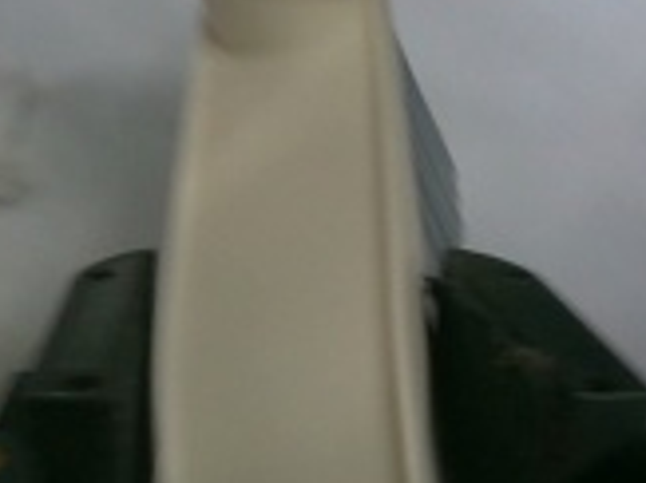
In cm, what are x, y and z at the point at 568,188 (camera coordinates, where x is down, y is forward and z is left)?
(-1.4, 23.9, -6.4)

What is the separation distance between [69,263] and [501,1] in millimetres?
185

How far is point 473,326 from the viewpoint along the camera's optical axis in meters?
0.093

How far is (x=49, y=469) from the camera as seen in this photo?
0.073 metres

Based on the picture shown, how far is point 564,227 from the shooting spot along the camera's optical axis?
0.746ft

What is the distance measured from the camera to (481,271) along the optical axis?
0.337 ft

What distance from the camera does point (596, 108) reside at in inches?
10.58

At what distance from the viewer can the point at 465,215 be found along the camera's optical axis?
0.218 meters

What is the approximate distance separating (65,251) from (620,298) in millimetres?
132

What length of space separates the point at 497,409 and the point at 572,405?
0.038 ft

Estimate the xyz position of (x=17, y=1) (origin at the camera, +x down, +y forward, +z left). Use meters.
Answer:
(-0.062, 0.216, 0.078)

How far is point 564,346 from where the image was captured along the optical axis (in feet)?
0.282

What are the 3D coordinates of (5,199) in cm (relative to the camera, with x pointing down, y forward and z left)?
(-0.9, 17.2, 6.5)

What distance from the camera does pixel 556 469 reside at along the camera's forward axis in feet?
0.252

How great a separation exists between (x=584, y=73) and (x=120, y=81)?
5.83 inches

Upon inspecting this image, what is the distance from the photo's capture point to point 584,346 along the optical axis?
86 millimetres
